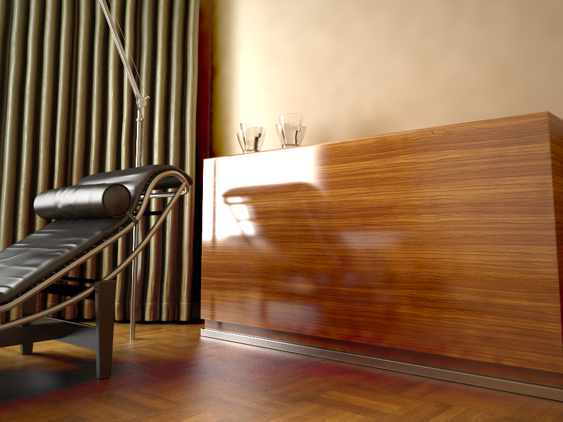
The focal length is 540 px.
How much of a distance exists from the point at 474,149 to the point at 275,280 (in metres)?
1.05

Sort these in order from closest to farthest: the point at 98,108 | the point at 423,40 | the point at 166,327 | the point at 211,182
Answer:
the point at 423,40, the point at 211,182, the point at 166,327, the point at 98,108

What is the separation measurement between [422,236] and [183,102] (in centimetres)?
190

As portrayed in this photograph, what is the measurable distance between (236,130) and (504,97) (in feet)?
5.25

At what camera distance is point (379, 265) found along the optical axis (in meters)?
2.10

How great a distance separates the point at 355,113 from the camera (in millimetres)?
2716

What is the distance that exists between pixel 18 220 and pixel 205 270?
1.20 m

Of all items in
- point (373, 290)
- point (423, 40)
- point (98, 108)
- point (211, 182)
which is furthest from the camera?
point (98, 108)

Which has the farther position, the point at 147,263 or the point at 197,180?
the point at 197,180

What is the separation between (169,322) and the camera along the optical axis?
3.19 meters

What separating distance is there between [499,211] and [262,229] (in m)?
1.08

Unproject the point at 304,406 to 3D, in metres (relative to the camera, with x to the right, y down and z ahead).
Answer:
(0.07, 0.58, 1.65)

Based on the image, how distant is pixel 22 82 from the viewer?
319cm

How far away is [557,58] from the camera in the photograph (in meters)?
2.10

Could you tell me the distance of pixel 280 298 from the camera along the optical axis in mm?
2422

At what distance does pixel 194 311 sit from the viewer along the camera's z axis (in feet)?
11.1

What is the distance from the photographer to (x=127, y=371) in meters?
2.06

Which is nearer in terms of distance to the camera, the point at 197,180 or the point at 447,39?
the point at 447,39

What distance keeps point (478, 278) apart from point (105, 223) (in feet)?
4.50

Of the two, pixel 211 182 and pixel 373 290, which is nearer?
pixel 373 290

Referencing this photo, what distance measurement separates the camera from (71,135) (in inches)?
129

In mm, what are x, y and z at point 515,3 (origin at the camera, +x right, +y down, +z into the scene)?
(983, -873, 2206)

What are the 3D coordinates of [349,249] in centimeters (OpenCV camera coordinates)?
(27, 15, 219)
